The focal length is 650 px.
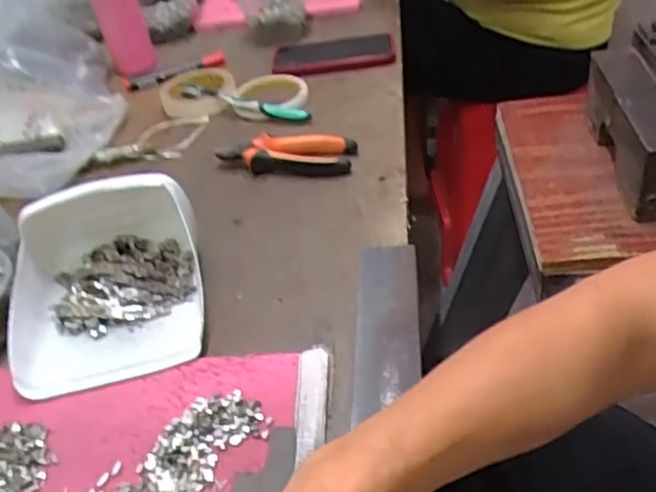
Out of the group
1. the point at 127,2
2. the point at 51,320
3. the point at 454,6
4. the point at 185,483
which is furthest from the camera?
the point at 454,6

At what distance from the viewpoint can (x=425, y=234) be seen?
1.690 metres

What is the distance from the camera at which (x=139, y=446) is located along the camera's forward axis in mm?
446

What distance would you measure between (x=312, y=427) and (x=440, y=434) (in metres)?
0.130

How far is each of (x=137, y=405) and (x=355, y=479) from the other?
0.218 metres

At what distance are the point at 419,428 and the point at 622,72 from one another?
1.624 ft

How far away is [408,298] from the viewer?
0.514 m

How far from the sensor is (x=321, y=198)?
65.3 cm

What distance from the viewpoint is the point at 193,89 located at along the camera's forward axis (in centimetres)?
82.2

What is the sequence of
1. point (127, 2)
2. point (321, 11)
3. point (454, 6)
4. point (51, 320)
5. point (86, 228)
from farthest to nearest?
point (454, 6), point (321, 11), point (127, 2), point (86, 228), point (51, 320)

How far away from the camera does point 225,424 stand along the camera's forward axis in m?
0.444

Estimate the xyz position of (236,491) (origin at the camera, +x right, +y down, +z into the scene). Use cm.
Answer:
(-5.8, 15.4, 40.9)

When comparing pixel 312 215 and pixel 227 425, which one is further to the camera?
pixel 312 215

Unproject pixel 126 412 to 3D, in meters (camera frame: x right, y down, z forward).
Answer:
(-0.145, 0.120, 0.468)

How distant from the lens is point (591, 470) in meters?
0.539

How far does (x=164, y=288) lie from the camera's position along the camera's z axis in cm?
55.4

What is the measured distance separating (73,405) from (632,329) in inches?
14.90

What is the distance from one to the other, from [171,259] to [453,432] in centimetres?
33.4

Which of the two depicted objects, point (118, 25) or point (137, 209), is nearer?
point (137, 209)

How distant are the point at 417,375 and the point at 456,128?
949 millimetres

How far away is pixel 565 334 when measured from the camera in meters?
0.356

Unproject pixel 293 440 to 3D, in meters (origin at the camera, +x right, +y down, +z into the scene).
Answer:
(-0.023, 0.130, 0.434)
